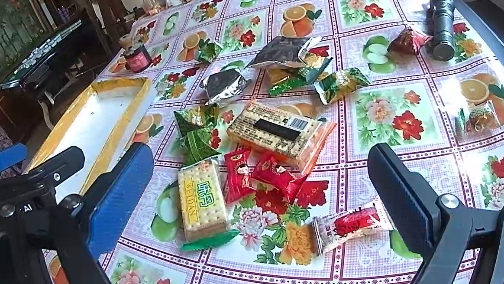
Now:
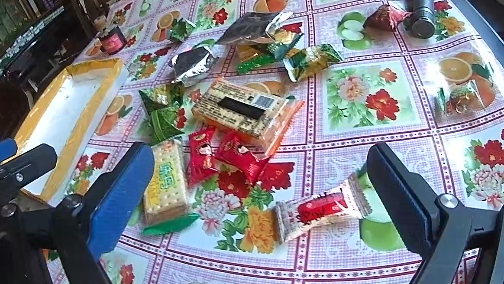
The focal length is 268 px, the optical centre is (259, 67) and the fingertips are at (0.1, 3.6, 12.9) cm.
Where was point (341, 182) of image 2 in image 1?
[373, 197]
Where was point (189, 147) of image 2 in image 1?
[225, 166]
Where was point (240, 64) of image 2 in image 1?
[272, 87]
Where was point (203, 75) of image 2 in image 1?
[235, 96]
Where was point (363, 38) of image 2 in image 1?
[387, 62]
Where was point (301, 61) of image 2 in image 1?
[331, 84]
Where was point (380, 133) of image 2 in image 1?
[406, 152]
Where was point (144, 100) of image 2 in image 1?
[178, 120]
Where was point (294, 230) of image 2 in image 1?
[331, 243]
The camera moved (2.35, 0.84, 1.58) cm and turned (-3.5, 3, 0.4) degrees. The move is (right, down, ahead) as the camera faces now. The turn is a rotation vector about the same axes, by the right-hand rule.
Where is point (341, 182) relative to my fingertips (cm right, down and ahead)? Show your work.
In image 1: (373, 197)
Lens distortion: too large to triangulate
Depth ≈ 20.2 cm
Right of the camera ≈ 6.9 cm
Down from the camera ≈ 9.5 cm
Offset = (right, down, depth) − fingertips = (6.9, 9.5, 20.2) − (0.1, 3.6, 12.9) = (6.8, 5.9, 7.3) cm
Between the fingers? no
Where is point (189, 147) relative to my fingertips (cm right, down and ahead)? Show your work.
In image 1: (225, 166)
Lens distortion: too large to triangulate
Depth ≈ 27.1 cm
Right of the camera ≈ -7.5 cm
Down from the camera ≈ 8.5 cm
Offset = (right, down, depth) − fingertips = (-7.5, 8.5, 27.1) − (0.1, 3.6, 12.9) = (-7.6, 4.9, 14.2) cm
Between the fingers? no
